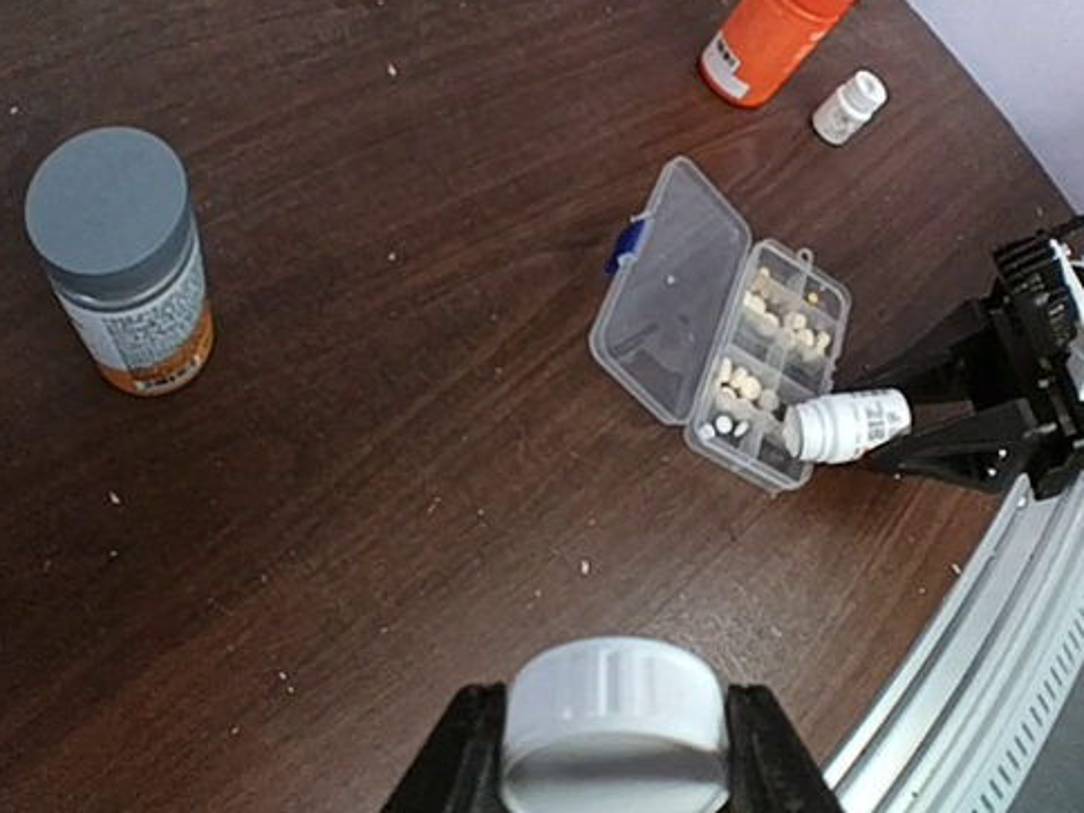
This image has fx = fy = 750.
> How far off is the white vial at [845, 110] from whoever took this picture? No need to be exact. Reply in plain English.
The scene depth at the white vial at [845, 110] is 47 centimeters.
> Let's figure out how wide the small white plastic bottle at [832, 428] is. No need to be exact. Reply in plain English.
The small white plastic bottle at [832, 428] has a width of 3 centimeters.
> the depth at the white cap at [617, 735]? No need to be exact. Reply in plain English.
Seen from the camera, the white cap at [617, 735] lies at a depth of 7 centimeters.
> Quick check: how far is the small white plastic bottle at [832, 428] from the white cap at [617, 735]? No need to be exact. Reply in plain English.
The distance from the small white plastic bottle at [832, 428] to the white cap at [617, 735] is 27 centimeters.
